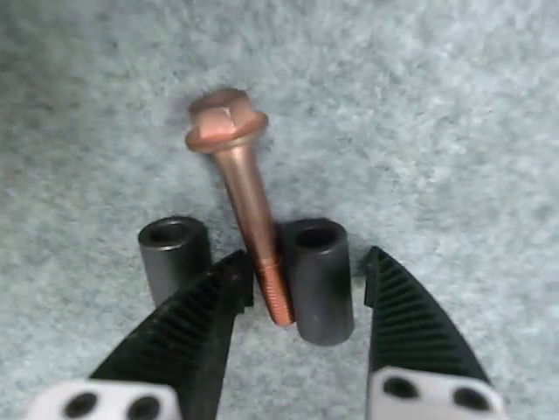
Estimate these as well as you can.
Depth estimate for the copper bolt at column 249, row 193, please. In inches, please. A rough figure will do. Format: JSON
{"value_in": 4}

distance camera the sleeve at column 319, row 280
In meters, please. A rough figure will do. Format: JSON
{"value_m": 0.11}

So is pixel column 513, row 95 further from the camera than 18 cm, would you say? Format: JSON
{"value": false}

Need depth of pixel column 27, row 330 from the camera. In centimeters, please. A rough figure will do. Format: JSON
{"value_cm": 15}

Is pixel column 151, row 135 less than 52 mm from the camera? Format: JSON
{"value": false}

